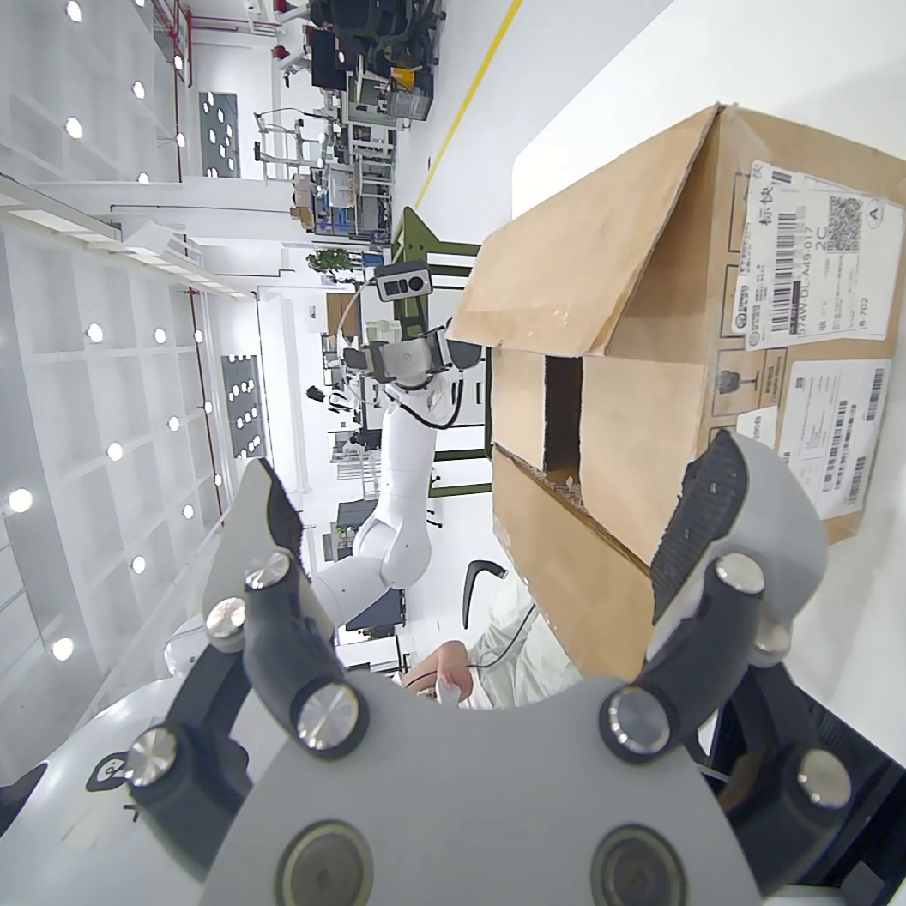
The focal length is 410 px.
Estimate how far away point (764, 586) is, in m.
0.07
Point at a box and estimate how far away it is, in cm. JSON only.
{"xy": [717, 278], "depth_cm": 17.6}
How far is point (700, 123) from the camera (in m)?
0.17
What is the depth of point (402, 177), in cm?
457.2
